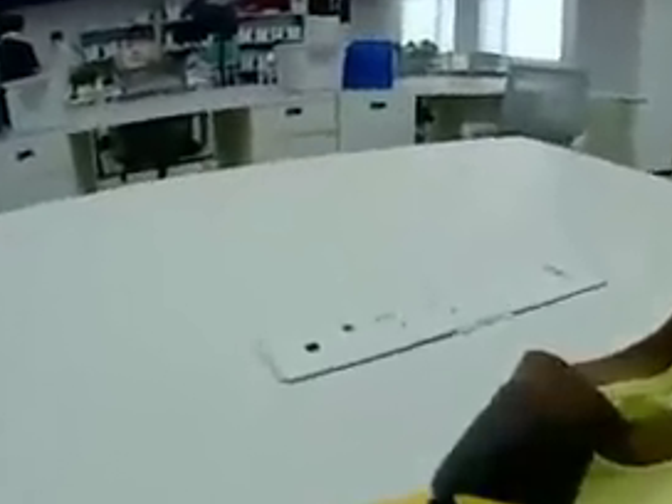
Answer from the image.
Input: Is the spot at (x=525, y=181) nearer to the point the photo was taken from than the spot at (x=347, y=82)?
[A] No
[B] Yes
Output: [B] Yes
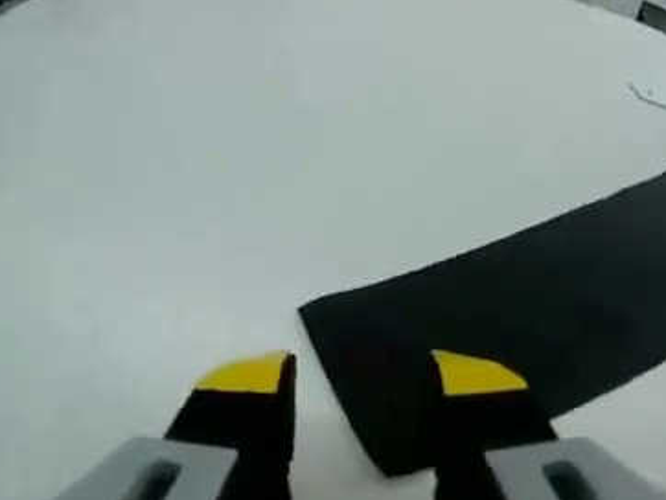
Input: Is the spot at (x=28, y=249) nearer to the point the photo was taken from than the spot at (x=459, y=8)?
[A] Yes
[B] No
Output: [A] Yes
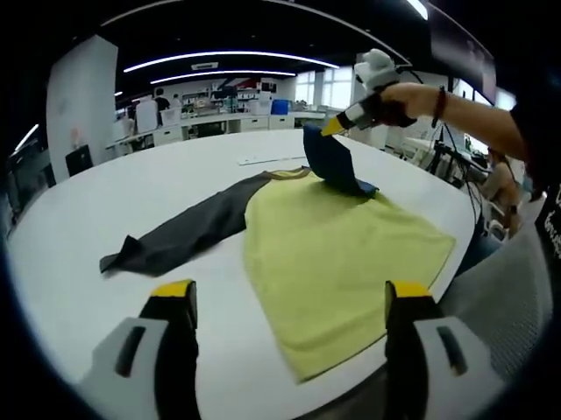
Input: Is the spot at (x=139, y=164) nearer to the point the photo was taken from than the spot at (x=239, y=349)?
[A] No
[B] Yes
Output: [A] No
